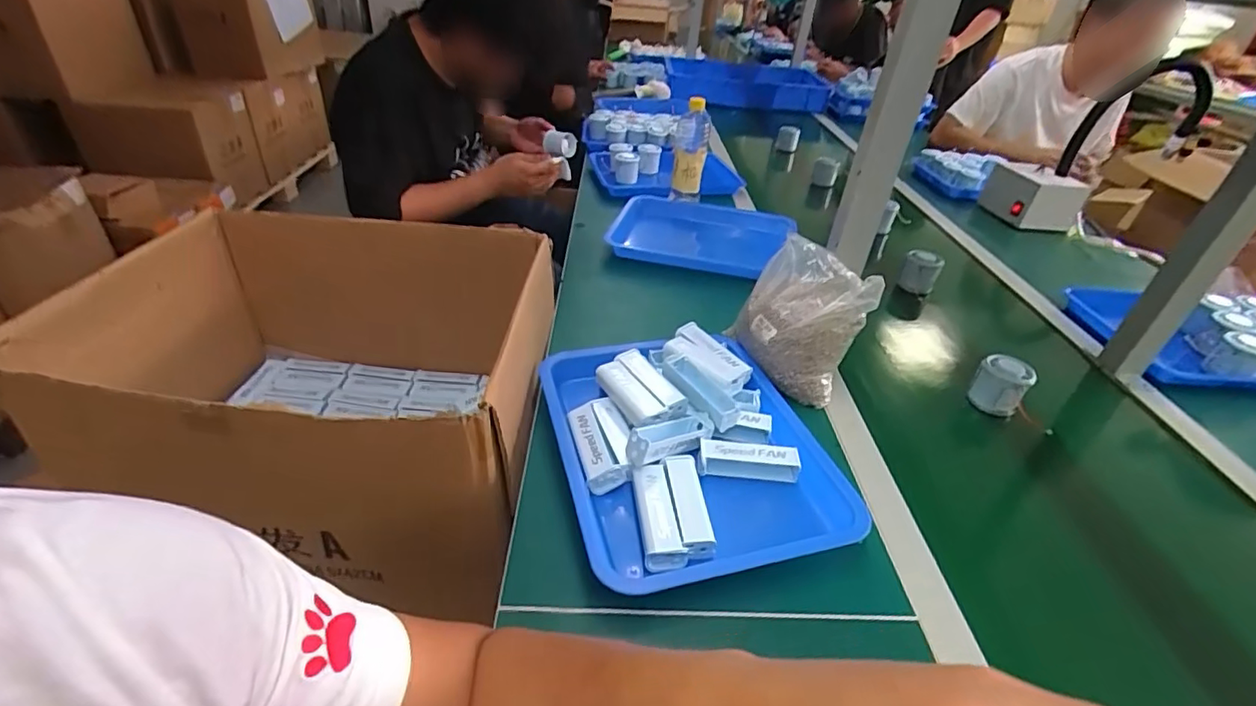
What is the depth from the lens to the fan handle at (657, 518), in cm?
51.6
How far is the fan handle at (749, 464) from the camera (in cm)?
58.6
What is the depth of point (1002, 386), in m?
0.690
